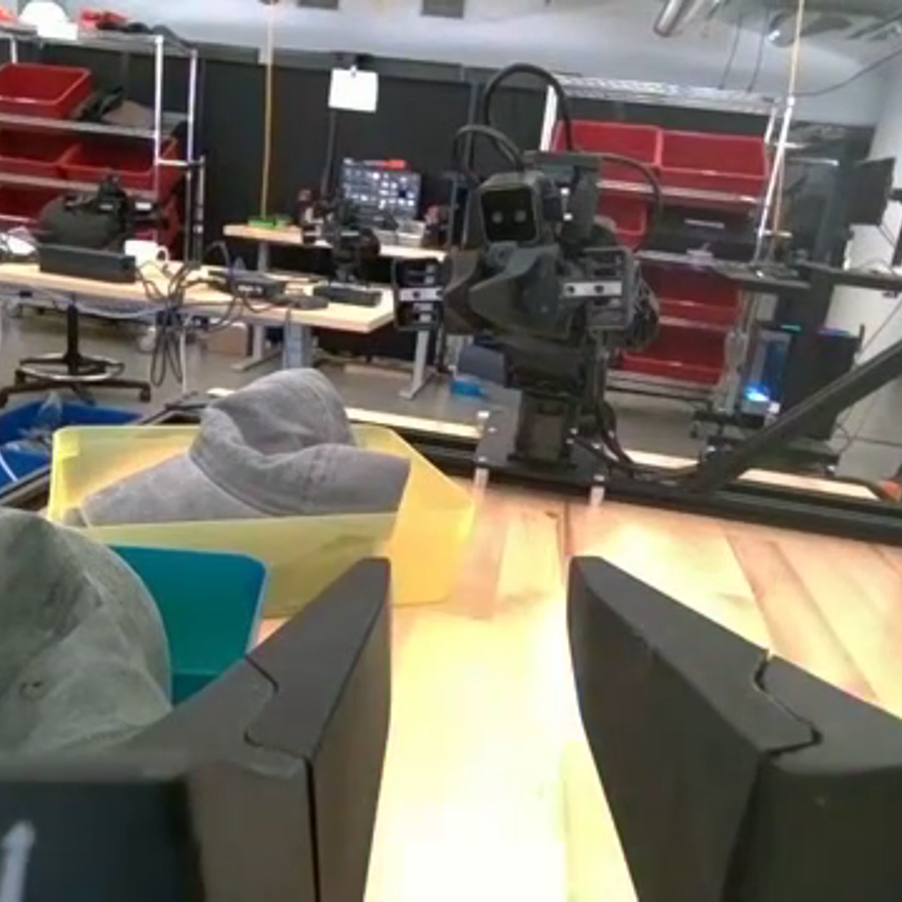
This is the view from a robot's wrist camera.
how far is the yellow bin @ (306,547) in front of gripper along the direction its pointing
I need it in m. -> 0.337 m
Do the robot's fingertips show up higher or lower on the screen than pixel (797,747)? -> higher
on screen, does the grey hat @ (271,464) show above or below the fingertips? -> above
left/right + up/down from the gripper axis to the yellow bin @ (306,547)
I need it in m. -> left 0.072 m, down 0.157 m
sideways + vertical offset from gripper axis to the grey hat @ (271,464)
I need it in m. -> left 0.095 m, down 0.115 m
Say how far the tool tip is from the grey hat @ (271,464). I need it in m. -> 0.394 m
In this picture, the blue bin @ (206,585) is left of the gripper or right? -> left
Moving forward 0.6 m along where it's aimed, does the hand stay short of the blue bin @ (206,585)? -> nope
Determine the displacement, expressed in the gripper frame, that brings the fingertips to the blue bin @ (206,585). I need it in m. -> left 0.113 m, down 0.142 m, forward 0.263 m
